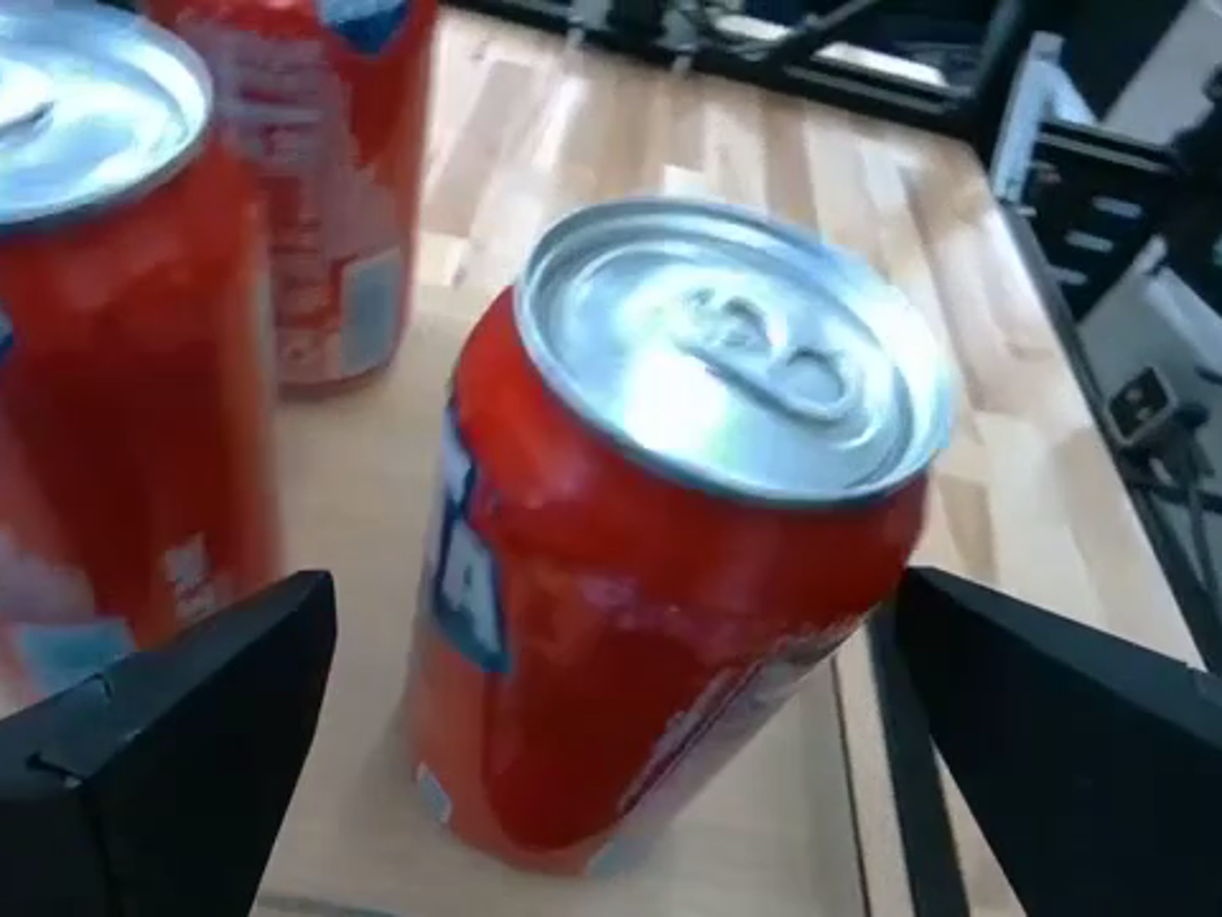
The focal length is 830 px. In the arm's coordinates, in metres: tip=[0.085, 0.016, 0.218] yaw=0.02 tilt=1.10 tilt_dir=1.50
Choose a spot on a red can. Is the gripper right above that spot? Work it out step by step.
Red can: pixel (319, 62)
Where the gripper would land: (624, 609)
Error right in the image: about -0.061 m
Error up in the image: about 0.114 m
Image right, in the arm's axes = (cos(yaw), sin(yaw)) = (cos(0.02), sin(0.02)) = (1.000, 0.020)
Image up, in the arm's axes = (-sin(yaw), cos(yaw)) = (-0.020, 1.000)
Move = error right * image right + error up * image up = -0.061 * (1.000, 0.020) + 0.114 * (-0.020, 1.000) = (-0.063, 0.113) m
Target = tip + move = (0.085, 0.016) + (-0.063, 0.113) = (0.022, 0.129) m
Length of the move = sqrt((-0.063)^2 + 0.113^2) = 0.129 m
Lined up (within 0.02 m)? 0.129 >= 0.02, so no
